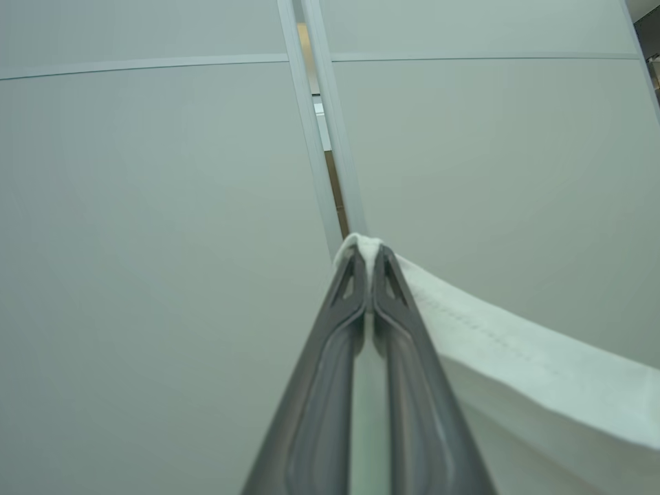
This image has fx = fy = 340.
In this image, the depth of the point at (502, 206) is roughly 70.5 cm.
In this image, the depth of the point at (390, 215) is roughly 65.4 cm.
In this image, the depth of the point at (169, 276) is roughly 56.9 cm.
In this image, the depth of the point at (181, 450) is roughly 55.2 cm.
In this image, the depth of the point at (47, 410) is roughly 52.2 cm.
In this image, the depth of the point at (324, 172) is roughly 63.1 cm.
